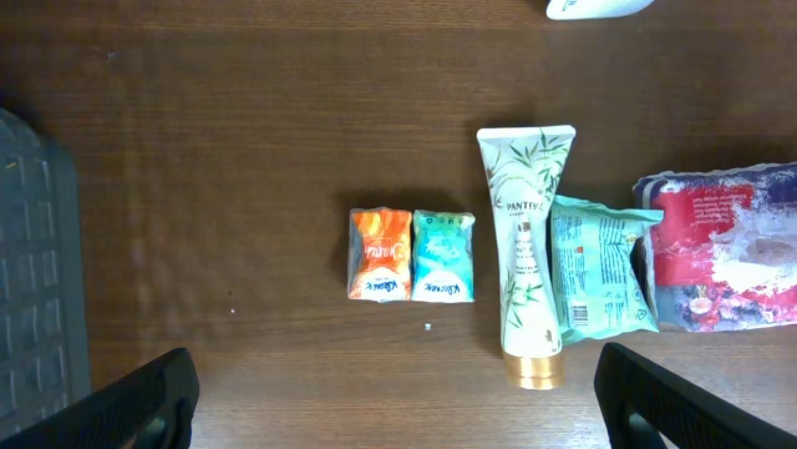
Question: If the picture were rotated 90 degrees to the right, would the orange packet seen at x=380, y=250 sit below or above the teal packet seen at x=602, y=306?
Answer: above

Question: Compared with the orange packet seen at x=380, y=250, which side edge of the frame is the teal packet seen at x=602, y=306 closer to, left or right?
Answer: right

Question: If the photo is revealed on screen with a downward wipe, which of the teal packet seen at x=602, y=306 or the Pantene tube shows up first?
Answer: the Pantene tube

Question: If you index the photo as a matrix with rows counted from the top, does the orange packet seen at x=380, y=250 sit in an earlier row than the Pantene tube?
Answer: no

